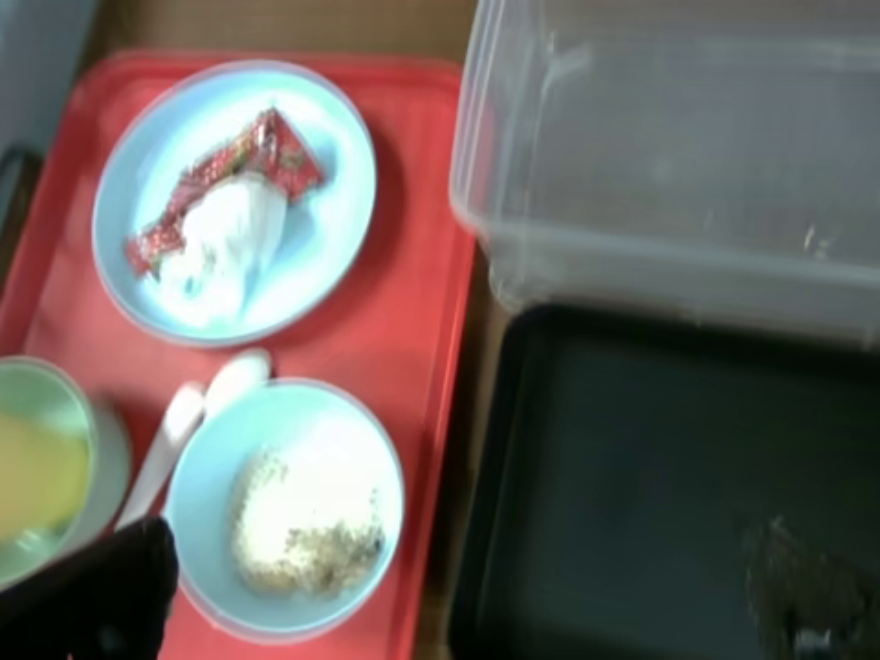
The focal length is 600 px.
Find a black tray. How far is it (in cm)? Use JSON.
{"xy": [679, 433], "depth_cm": 30.9}
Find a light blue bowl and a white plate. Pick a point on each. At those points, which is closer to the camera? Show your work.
Light blue bowl: pixel (296, 409), depth ≈ 30.4 cm
White plate: pixel (198, 116), depth ≈ 39.1 cm
Depths: 30.4 < 39.1
Closer: light blue bowl
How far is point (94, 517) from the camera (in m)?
0.32
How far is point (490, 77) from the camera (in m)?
0.27
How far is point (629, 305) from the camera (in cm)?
32.7
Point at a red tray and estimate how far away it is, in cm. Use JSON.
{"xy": [374, 341], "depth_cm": 34.7}
